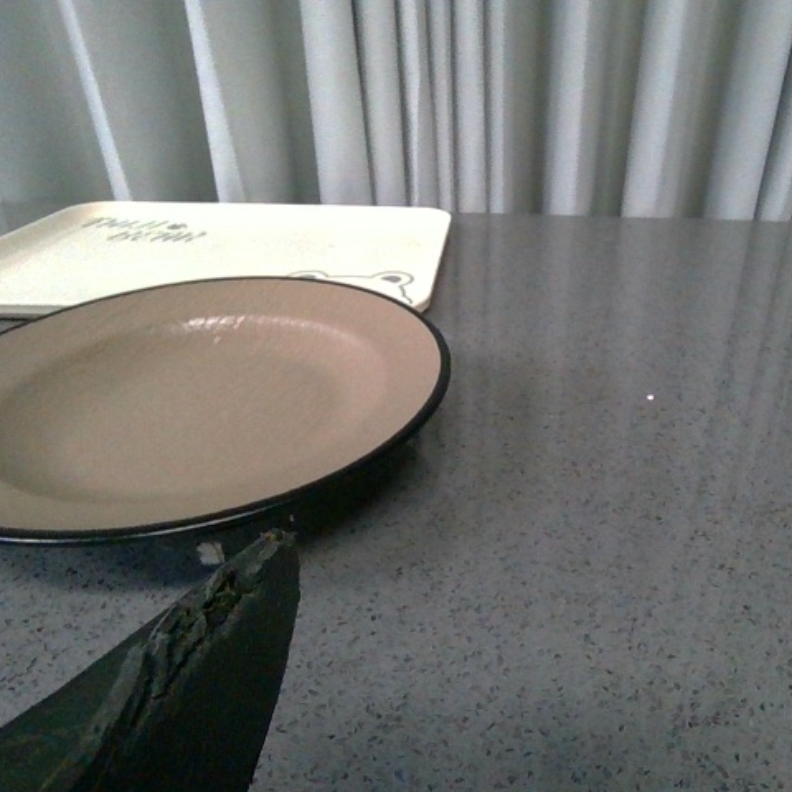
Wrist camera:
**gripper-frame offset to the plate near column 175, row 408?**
left: 16.4 centimetres, down: 9.0 centimetres, forward: 19.6 centimetres

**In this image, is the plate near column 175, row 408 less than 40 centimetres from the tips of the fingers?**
yes

